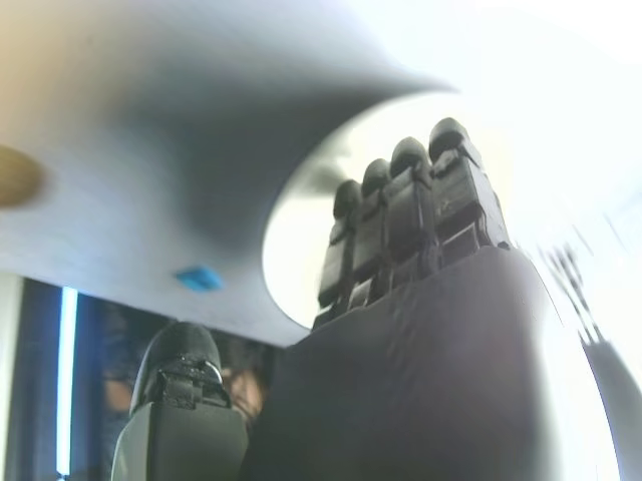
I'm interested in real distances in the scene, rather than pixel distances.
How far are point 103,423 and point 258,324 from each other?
26.0cm

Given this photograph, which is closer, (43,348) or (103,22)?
(103,22)

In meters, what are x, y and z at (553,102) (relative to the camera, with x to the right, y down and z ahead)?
(0.136, -0.100, 0.212)

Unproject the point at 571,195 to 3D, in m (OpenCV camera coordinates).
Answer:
(0.258, -0.068, 0.373)

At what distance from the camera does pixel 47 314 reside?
0.455 m

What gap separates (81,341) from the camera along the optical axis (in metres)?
0.491

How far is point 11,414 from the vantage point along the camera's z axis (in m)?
0.378

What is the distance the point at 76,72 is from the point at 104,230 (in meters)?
0.122

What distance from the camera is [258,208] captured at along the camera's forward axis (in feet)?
0.777

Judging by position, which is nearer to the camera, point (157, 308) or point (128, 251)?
point (128, 251)

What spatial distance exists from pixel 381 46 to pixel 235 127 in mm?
79

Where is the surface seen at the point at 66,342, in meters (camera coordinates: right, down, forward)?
(-0.398, 0.124, 0.468)

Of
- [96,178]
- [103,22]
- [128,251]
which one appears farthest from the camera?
[128,251]

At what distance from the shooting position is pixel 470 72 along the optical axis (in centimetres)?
17.1

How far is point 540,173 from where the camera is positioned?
0.300m

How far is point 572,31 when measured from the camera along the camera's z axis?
0.164 meters

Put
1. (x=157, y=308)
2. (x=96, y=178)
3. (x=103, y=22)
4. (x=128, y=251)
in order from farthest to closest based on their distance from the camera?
1. (x=157, y=308)
2. (x=128, y=251)
3. (x=96, y=178)
4. (x=103, y=22)

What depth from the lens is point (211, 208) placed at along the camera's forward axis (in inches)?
8.75

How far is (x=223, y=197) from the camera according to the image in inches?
8.44

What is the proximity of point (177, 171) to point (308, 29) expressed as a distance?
0.104 metres

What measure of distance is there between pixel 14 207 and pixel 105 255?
80 mm

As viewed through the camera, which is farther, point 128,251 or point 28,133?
point 128,251

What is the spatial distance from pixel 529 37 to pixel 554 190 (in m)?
0.230
